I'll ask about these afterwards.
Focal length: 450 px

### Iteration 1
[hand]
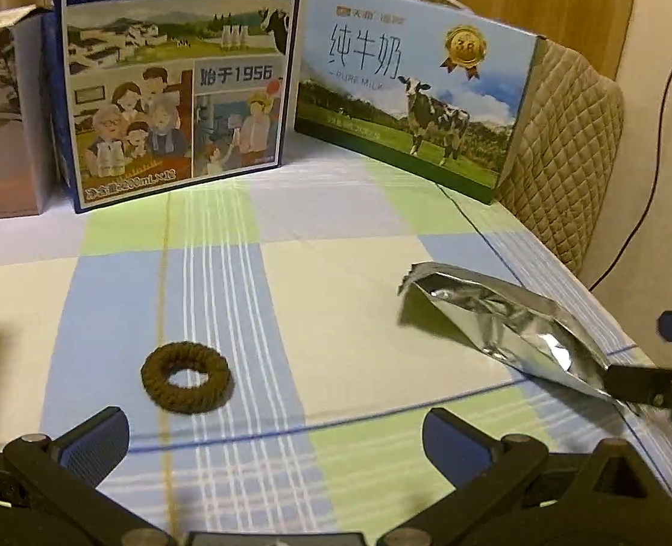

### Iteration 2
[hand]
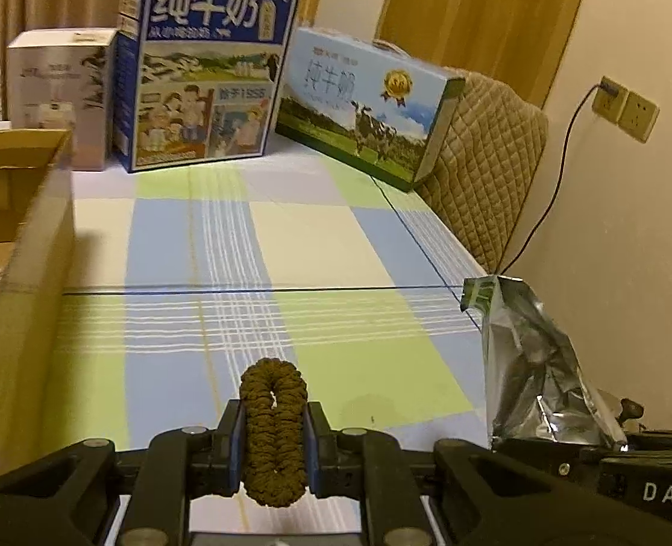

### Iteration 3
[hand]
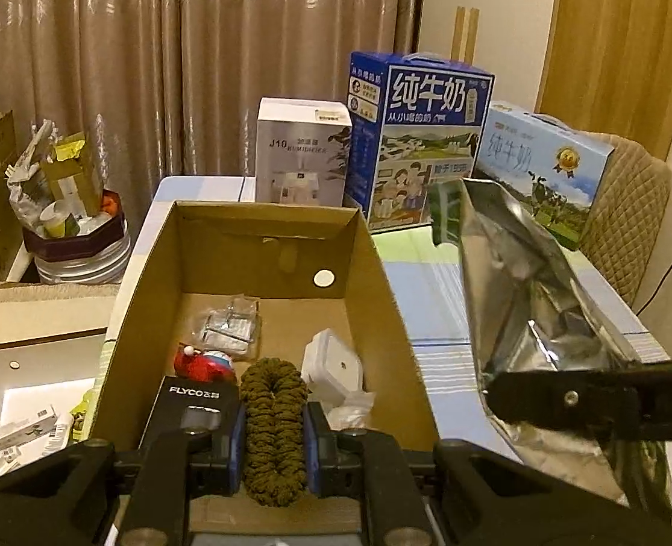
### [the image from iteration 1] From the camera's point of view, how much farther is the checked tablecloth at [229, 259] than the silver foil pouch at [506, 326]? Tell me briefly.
About 2.3 in further away.

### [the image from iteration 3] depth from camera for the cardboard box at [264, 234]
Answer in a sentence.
The depth is 19.9 in.


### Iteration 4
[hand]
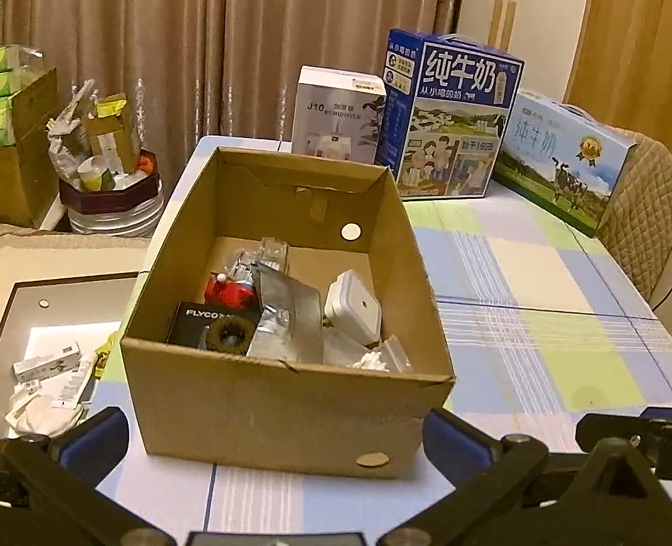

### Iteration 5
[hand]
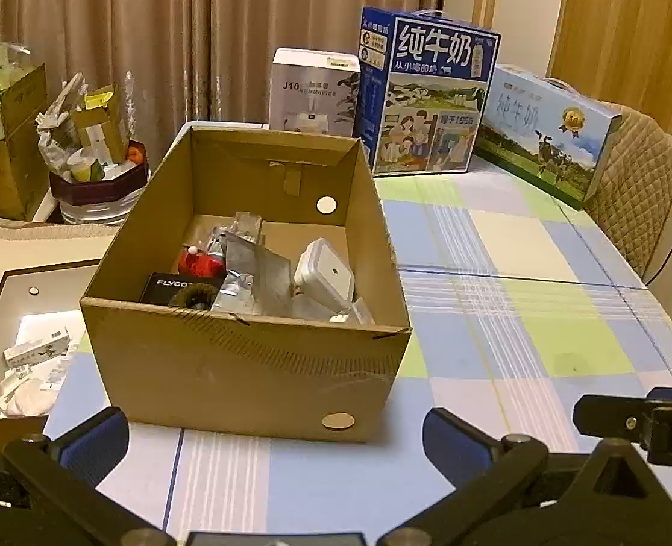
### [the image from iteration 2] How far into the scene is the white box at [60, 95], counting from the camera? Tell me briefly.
Around 18.0 in.

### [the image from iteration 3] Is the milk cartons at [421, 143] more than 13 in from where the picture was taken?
yes

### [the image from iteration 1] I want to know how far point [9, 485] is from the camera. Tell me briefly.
Approximately 2.7 in.

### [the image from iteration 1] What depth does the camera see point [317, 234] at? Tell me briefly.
15.1 in from the camera.

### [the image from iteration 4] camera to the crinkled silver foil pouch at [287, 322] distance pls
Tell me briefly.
14.0 in or so.

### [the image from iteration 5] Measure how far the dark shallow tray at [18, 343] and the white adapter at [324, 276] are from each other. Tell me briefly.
roughly 24.2 in

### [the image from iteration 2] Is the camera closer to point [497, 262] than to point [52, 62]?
no

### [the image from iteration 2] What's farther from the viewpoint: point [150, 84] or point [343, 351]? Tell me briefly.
Point [150, 84], I'd say.

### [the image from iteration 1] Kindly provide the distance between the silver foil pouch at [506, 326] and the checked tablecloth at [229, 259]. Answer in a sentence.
That's roughly 8.2 in.

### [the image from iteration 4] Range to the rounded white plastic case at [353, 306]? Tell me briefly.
Close to 17.2 in.

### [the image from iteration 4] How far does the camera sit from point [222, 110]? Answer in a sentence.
It's about 63.7 in away.

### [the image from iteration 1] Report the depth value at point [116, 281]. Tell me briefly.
Estimated at 11.6 in.

